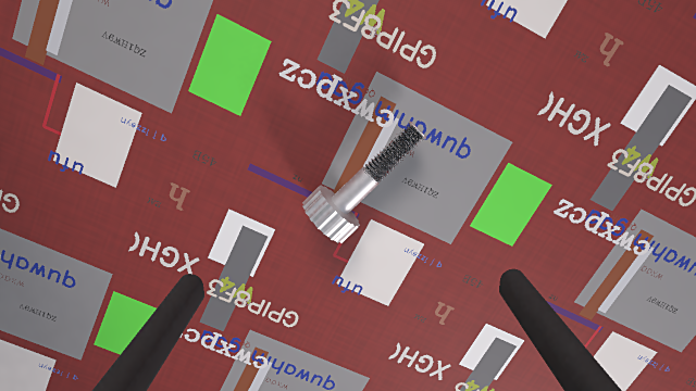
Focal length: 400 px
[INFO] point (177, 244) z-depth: 30.0 cm
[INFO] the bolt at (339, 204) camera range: 26.5 cm
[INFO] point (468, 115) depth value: 27.6 cm
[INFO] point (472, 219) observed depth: 29.7 cm
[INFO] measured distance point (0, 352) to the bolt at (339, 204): 30.3 cm
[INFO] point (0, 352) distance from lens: 32.4 cm
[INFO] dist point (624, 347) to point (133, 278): 39.3 cm
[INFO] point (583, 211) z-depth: 29.6 cm
